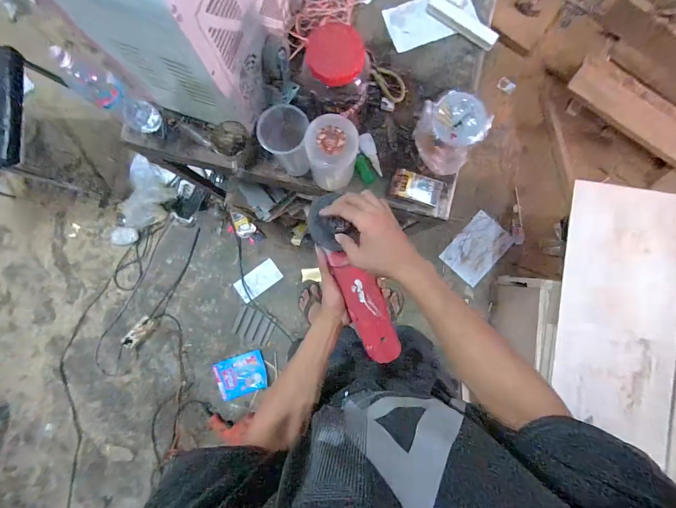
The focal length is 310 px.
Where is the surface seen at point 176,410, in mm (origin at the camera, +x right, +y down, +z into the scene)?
(-747, 723, 1414)

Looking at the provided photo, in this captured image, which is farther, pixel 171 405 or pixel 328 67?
pixel 171 405

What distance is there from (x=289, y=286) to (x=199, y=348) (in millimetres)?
499

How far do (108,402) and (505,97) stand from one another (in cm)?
232.6

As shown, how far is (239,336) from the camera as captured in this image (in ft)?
4.560

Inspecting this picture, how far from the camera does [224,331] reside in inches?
55.15

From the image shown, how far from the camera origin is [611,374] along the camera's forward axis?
105.6 centimetres

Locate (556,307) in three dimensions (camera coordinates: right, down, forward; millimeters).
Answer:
(767, 187, 1072)

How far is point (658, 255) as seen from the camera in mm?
1065

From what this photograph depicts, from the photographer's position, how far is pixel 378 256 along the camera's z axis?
400mm

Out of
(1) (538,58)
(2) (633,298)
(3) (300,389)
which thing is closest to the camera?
(3) (300,389)

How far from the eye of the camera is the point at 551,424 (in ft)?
0.991

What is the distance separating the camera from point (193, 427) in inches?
55.09

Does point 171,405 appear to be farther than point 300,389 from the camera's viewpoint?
Yes

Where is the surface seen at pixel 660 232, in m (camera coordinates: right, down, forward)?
(1.109, -0.074, 1.054)

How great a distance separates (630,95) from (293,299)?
183.6 cm

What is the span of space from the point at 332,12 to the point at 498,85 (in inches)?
45.23

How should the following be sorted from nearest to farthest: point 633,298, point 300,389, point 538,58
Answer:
point 300,389 → point 633,298 → point 538,58

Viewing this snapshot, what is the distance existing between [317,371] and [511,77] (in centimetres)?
161.9

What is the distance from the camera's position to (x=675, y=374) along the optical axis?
105.1 cm

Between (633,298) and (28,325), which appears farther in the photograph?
(28,325)

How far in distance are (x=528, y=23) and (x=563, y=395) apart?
1531 mm

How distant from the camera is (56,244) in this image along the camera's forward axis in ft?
4.574
